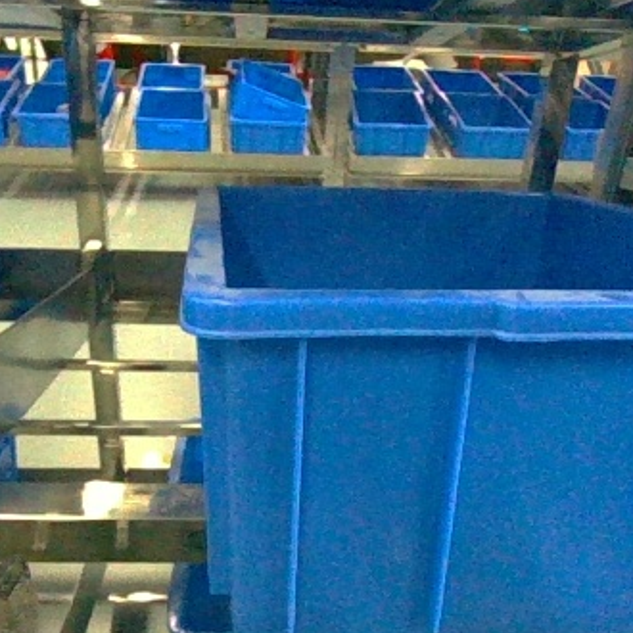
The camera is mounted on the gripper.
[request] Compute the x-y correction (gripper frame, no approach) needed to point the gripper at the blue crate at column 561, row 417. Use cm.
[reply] Aligning the claw with the blue crate at column 561, row 417 in gripper coordinates takes 10.3cm right and 8.9cm down.
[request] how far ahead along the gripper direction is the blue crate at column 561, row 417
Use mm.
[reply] For the fingertips to be even with the blue crate at column 561, row 417, the arm must advance 197mm.
